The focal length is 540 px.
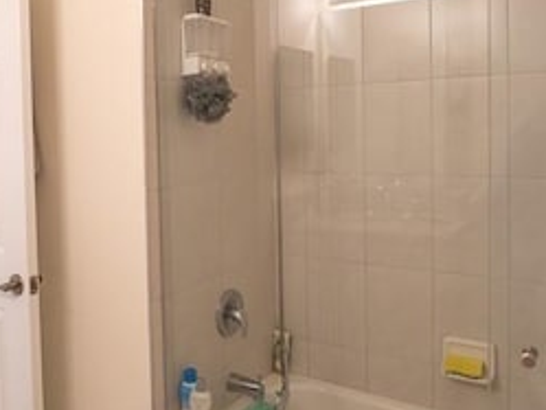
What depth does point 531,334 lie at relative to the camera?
5.76ft

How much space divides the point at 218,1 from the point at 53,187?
81cm

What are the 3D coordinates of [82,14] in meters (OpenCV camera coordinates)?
(-0.58, -0.58, 1.53)

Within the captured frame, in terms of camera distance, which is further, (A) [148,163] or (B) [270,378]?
(B) [270,378]

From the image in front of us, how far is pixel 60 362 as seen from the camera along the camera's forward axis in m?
1.76

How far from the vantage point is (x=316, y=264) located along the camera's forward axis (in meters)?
2.03

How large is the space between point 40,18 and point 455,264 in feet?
5.05

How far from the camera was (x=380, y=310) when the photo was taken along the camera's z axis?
1.97 meters

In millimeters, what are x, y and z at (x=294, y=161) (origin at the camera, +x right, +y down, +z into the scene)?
(68, -174, 1979)

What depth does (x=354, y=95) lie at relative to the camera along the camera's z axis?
1868mm

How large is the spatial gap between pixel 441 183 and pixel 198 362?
3.18ft

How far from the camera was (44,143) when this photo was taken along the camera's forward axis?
1.67m

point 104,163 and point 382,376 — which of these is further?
point 382,376

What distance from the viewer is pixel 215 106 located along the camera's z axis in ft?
5.47

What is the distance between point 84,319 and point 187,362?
1.14 ft

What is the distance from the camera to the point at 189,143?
5.48 feet

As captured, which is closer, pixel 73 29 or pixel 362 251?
pixel 73 29

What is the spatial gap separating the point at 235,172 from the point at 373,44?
636mm

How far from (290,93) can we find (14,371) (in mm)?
1270

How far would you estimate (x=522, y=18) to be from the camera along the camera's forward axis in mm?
1590

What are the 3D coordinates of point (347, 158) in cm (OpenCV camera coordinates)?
(25, -18, 192)
